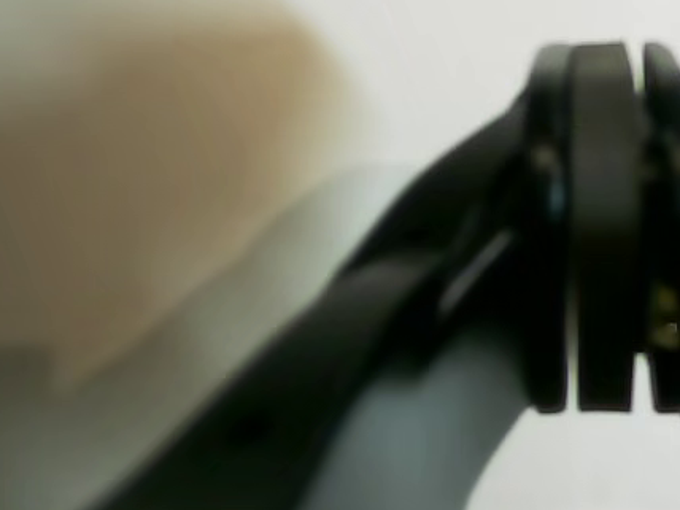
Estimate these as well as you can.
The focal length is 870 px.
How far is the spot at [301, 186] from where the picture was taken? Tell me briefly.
The spot at [301, 186] has a depth from the camera of 7.0 in.

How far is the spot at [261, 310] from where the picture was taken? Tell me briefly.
The spot at [261, 310] has a depth from the camera of 7.0 in.

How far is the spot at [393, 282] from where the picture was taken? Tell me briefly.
The spot at [393, 282] has a depth from the camera of 3.2 in.

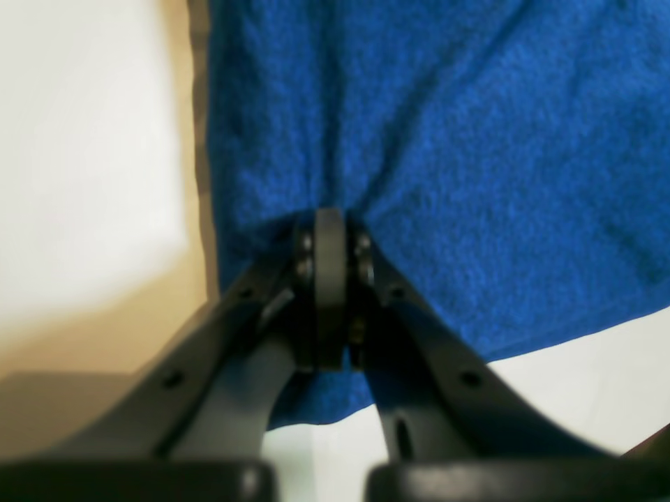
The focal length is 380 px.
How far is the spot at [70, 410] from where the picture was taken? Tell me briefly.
The spot at [70, 410] has a depth from the camera of 4.2 in.

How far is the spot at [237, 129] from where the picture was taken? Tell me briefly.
The spot at [237, 129] has a depth from the camera of 4.4 in.

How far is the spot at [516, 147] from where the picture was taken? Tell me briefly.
The spot at [516, 147] has a depth from the camera of 5.8 in.

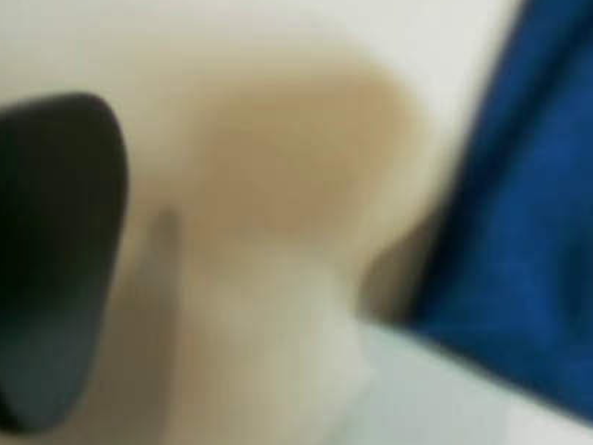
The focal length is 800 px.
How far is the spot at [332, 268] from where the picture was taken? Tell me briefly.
The spot at [332, 268] has a depth from the camera of 6.1 in.

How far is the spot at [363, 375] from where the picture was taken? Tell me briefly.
The spot at [363, 375] has a depth from the camera of 6.1 in.

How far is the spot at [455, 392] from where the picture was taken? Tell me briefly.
The spot at [455, 392] has a depth from the camera of 6.1 in.

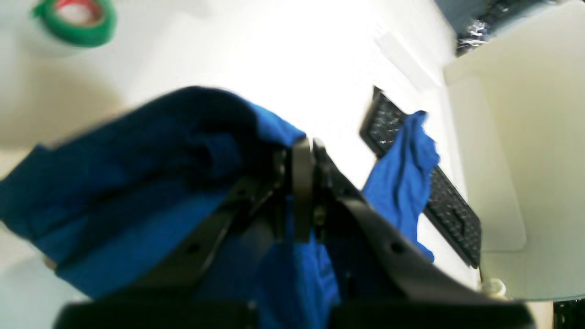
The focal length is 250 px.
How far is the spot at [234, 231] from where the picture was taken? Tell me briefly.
The spot at [234, 231] has a depth from the camera of 2.9 in.

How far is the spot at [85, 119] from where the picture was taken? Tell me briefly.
The spot at [85, 119] has a depth from the camera of 7.4 in.

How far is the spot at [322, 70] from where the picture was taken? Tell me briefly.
The spot at [322, 70] has a depth from the camera of 15.8 in.

